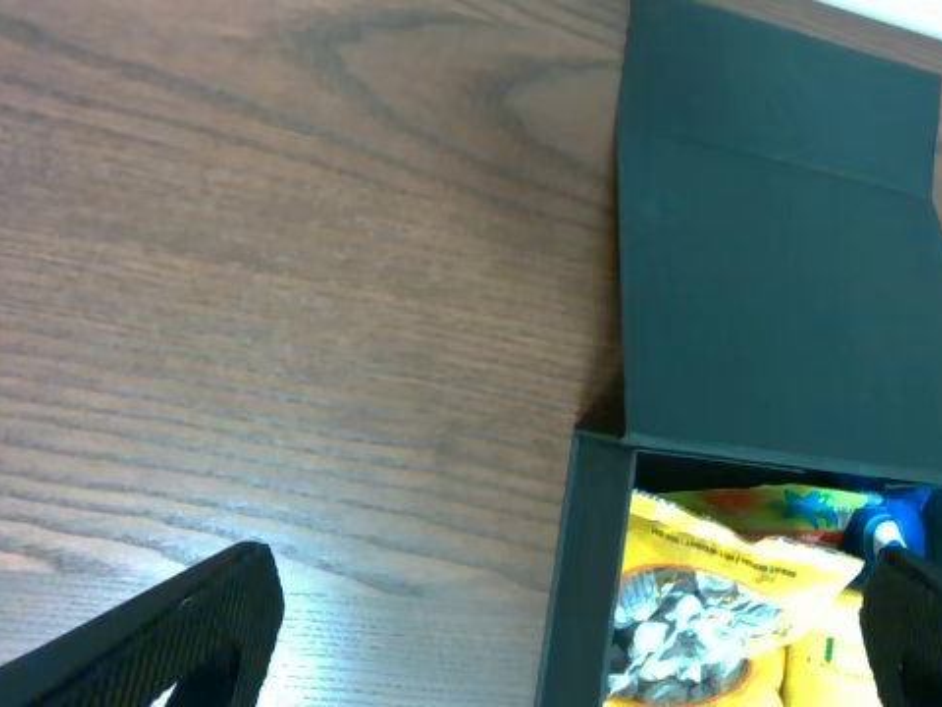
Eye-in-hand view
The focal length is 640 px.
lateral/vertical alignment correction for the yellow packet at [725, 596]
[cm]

6.8 cm to the right and 14.0 cm down.

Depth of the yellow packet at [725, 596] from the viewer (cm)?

27.2 cm.

